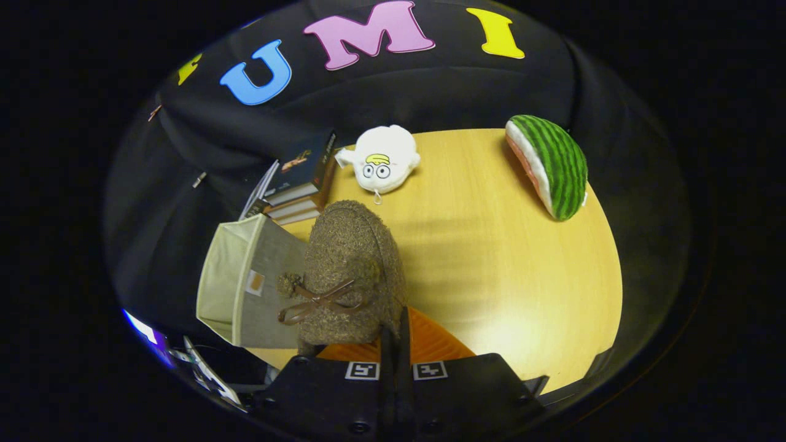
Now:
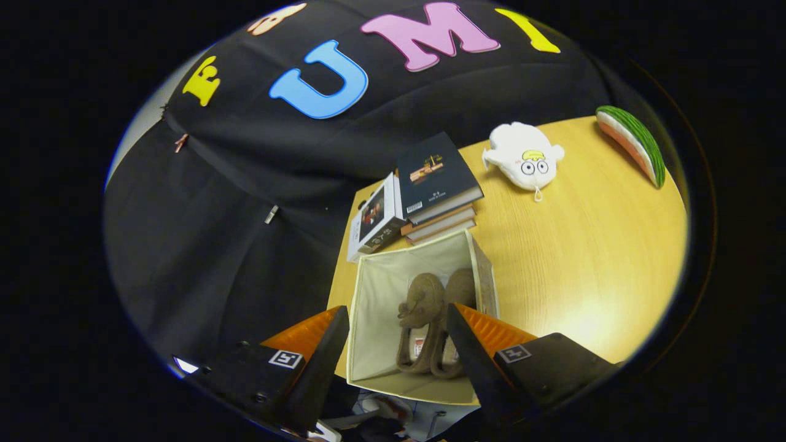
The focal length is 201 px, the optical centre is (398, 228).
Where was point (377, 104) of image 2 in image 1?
[296, 96]
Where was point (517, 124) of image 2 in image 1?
[395, 128]
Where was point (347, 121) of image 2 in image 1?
[269, 109]
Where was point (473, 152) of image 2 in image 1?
hidden
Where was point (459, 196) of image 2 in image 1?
[298, 188]
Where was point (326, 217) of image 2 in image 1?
[242, 188]
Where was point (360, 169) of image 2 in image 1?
[273, 151]
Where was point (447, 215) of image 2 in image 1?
[290, 203]
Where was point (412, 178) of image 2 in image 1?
[284, 167]
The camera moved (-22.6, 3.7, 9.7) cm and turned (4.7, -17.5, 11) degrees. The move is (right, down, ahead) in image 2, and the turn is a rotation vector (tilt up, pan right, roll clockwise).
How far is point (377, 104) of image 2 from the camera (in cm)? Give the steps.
Match in image 1: (296, 96)
Lens distortion: too large to triangulate
Estimated depth ≈ 55.0 cm
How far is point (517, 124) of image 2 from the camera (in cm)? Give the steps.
Match in image 1: (395, 128)
Lens distortion: too large to triangulate
Estimated depth ≈ 37.5 cm
